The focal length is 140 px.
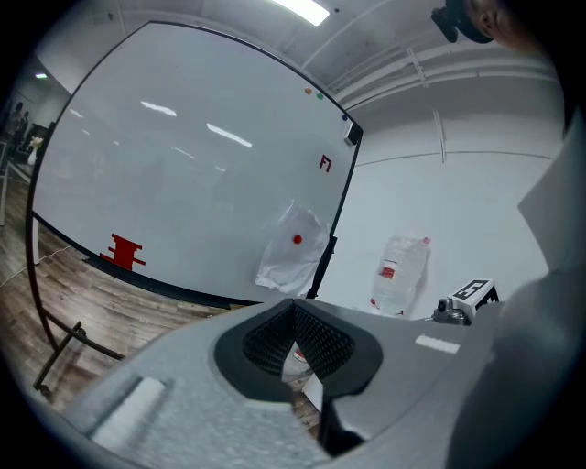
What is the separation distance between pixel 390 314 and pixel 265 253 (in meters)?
0.81

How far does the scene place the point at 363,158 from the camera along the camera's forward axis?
1.46 metres

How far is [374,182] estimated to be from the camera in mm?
1252

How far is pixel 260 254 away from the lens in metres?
0.42

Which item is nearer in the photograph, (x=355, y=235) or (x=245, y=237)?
(x=245, y=237)

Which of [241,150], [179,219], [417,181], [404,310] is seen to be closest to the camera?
[179,219]

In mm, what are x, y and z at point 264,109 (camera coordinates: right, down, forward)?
(-93, -397, 352)

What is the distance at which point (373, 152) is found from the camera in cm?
136.4

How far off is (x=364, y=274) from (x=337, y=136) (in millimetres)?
1027

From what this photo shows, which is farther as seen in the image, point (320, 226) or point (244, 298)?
point (320, 226)

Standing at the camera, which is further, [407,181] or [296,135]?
[407,181]

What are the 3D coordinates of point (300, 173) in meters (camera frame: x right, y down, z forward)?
(0.026, -0.202, 0.448)

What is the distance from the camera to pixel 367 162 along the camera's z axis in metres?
1.39

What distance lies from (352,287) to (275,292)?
90.9cm

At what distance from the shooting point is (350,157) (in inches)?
21.78

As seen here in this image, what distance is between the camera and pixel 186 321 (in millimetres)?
980

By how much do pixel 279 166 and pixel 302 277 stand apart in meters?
0.38

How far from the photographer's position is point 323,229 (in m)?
0.52

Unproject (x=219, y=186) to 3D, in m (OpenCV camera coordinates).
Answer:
(-0.199, -0.125, 0.337)

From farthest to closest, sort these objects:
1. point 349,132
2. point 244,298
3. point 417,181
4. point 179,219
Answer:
point 417,181
point 349,132
point 244,298
point 179,219

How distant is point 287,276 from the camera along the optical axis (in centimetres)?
45.5

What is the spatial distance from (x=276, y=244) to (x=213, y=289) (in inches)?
9.42

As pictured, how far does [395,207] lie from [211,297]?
135.6 centimetres
